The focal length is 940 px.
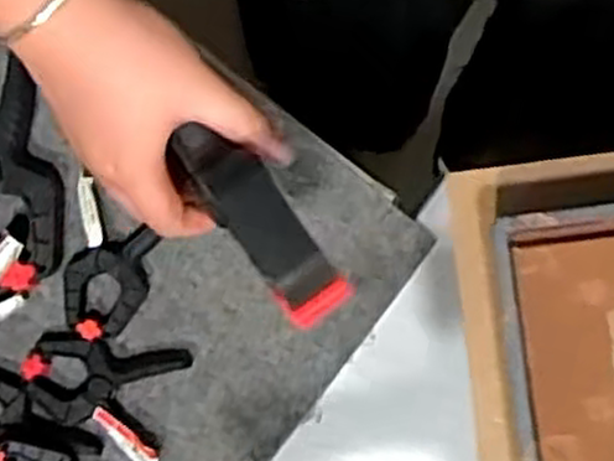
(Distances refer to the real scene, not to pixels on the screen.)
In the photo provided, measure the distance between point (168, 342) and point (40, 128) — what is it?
181 mm

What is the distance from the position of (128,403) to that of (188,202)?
0.227 metres

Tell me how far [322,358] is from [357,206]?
4.30 inches

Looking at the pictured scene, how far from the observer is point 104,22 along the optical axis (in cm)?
41.7

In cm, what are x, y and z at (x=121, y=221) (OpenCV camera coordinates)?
(-13.4, -0.7, 68.3)

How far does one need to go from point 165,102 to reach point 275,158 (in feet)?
0.206

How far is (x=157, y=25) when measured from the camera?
427mm

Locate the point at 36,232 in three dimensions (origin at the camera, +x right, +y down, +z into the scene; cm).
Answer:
(-18.3, 0.1, 64.1)

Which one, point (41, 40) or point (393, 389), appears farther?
point (393, 389)

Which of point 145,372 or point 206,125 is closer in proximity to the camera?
point 206,125

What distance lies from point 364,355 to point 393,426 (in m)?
0.053

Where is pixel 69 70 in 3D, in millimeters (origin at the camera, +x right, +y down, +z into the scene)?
(-108, -73, 424)

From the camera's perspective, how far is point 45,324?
67.3 cm

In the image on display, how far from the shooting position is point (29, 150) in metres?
0.678

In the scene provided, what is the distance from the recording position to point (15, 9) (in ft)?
1.321

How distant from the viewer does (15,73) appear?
66.0 centimetres

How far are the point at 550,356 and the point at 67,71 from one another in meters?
0.243

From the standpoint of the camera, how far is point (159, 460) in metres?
0.656

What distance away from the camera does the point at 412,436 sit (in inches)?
26.05

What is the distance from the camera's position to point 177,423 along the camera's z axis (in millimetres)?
663

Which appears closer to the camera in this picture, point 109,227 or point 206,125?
point 206,125
